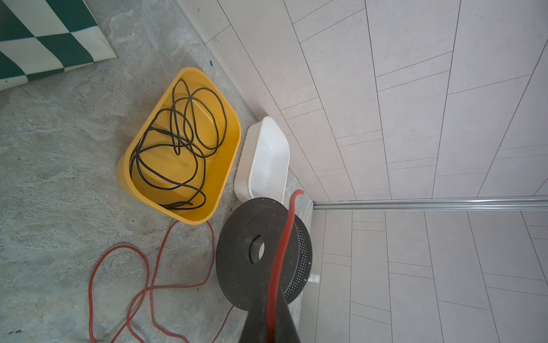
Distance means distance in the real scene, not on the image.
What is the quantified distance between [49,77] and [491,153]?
3.091 ft

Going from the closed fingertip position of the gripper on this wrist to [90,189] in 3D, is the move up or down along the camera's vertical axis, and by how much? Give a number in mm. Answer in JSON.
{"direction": "up", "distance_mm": 43}

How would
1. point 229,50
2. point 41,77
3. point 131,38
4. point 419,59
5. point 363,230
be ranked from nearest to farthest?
point 41,77
point 131,38
point 419,59
point 229,50
point 363,230

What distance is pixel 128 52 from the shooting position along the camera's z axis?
12.29 inches

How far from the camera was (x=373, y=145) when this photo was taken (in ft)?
2.00

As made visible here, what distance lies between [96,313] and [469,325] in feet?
3.06

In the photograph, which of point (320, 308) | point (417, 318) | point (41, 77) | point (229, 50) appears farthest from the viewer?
point (320, 308)

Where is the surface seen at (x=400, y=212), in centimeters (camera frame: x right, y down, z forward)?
(57.2, 11.8, 80.5)

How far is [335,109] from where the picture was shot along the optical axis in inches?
21.29

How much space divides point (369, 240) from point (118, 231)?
86.4 centimetres

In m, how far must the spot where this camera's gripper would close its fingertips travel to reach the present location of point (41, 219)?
0.29

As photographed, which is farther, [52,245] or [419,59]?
[419,59]

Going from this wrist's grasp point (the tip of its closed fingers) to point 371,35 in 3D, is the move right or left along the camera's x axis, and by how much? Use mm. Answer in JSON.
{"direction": "right", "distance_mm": 215}

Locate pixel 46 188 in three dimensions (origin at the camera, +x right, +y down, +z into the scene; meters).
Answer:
(-0.259, 0.005, 0.227)

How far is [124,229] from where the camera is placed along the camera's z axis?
28.9 centimetres

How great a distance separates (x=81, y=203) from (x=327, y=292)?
84.7 cm

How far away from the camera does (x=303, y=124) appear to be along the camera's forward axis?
0.61 m

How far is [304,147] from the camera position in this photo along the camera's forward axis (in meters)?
0.69

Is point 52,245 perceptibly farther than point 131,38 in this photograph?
No

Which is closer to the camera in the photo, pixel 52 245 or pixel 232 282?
pixel 52 245

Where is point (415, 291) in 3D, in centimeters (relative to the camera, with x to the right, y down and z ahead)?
(52.9, 35.6, 66.9)

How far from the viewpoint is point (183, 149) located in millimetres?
374

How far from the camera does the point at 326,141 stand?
2.127 ft

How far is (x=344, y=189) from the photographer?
33.66 inches

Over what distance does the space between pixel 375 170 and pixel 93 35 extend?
0.79 metres

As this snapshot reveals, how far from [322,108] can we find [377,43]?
0.599 feet

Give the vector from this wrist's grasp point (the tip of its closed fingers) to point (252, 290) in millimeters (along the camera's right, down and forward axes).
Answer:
(-21, 130, 249)
